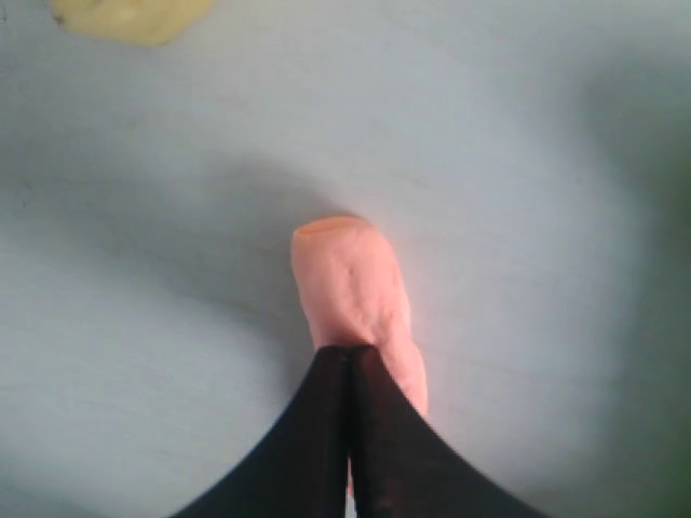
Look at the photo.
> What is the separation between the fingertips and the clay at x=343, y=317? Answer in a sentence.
The clay at x=343, y=317 is located 0.7 in from the end effector's fingertips.
